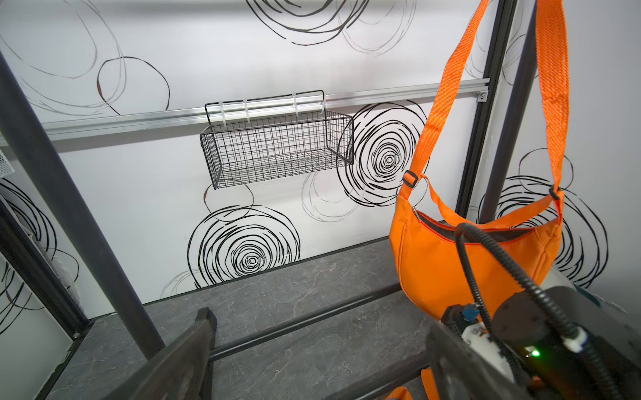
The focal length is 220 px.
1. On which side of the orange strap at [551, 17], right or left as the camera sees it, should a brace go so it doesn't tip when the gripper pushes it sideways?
Right
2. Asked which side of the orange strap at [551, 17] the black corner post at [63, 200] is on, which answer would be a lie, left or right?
Right
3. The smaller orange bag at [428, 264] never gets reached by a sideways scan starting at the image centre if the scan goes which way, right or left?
Left
